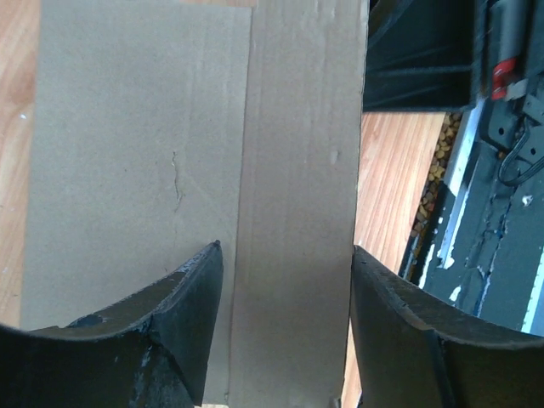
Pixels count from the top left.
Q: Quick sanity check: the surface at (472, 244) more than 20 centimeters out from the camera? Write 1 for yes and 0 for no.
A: 1
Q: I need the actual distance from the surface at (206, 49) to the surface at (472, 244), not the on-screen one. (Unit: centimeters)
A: 26 centimeters
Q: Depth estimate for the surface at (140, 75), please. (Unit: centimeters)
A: 16 centimeters
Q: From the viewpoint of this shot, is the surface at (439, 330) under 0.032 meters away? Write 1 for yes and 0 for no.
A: 0
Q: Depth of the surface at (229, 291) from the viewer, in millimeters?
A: 149 millimeters
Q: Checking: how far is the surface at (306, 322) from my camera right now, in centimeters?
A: 14 centimeters
